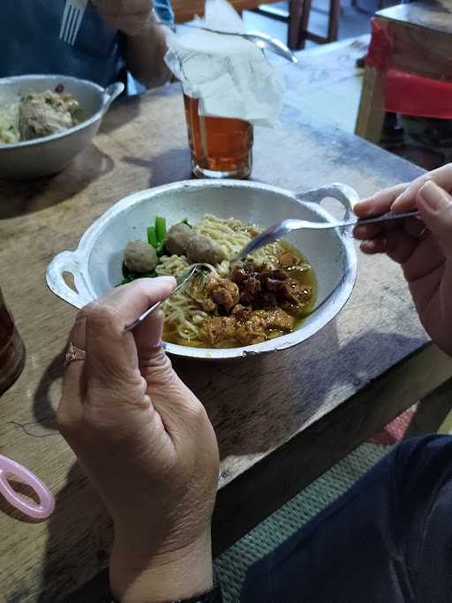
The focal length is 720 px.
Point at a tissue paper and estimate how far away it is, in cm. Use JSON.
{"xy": [226, 76], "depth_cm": 56.9}
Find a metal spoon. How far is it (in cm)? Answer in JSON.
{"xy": [305, 224], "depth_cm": 46.8}
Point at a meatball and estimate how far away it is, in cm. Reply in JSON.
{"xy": [204, 250], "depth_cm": 49.4}
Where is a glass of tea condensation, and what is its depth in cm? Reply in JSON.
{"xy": [218, 144], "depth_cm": 60.5}
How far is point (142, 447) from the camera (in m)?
0.348
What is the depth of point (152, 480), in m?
0.357
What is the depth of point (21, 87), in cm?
66.8
